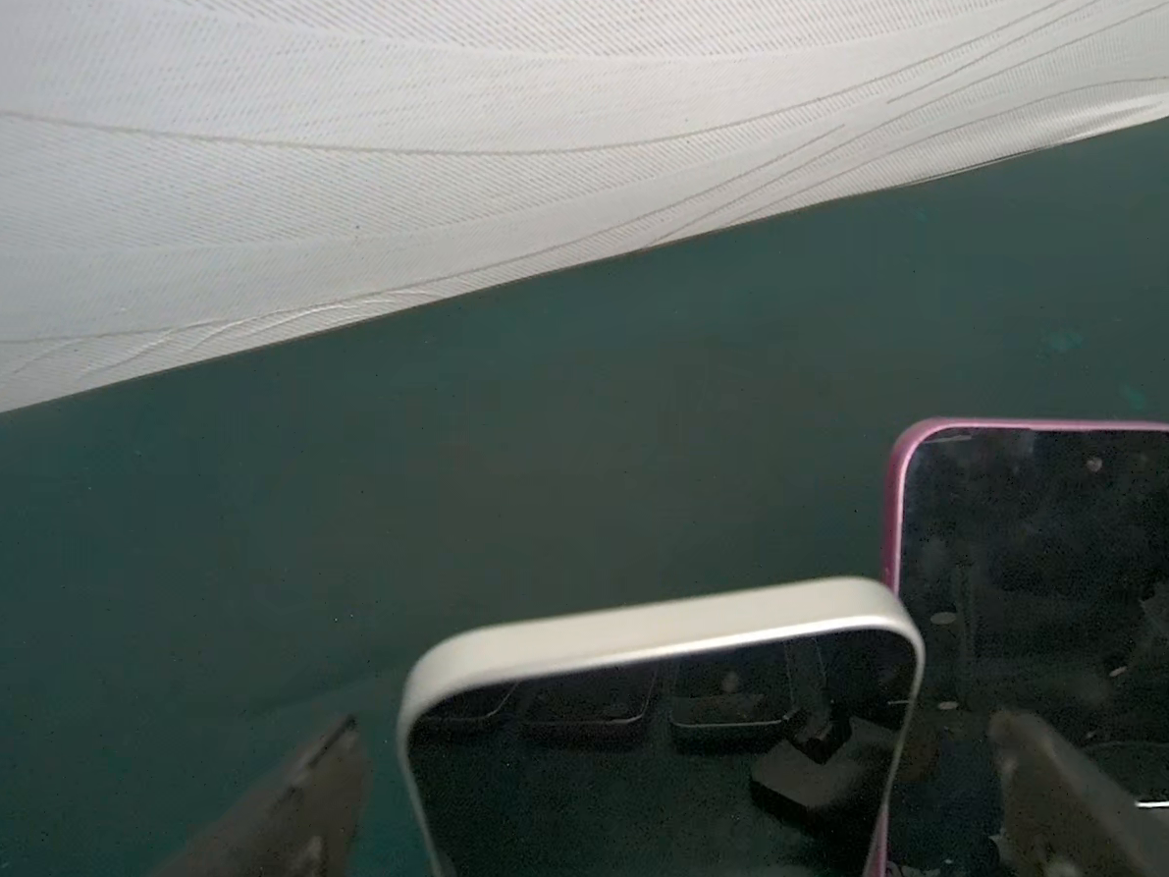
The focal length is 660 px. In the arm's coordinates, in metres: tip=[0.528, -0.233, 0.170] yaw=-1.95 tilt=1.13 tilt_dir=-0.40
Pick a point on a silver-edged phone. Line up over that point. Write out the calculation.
Silver-edged phone: pixel (665, 785)
Where the gripper would land: (671, 760)
Offset right in the image ≈ 0.000 m
Offset up in the image ≈ -0.003 m
Image right, in the arm's axes = (cos(yaw), sin(yaw)) = (cos(-1.95), sin(-1.95)) = (-0.370, -0.929)
Image up, in the arm's axes = (-sin(yaw), cos(yaw)) = (0.929, -0.370)
Move = offset right × image right + offset up × image up = 0.000 × (-0.370, -0.929) + (-0.003) × (0.929, -0.370) = (-0.003, 0.001) m
Goal = tip + move = (0.528, -0.233) + (-0.003, 0.001) = (0.525, -0.232) m
Length of the move = √((-0.003)² + 0.001²) = 0.003 m
Lined up before moving (within 0.02 m)? 0.003 < 0.02, so yes
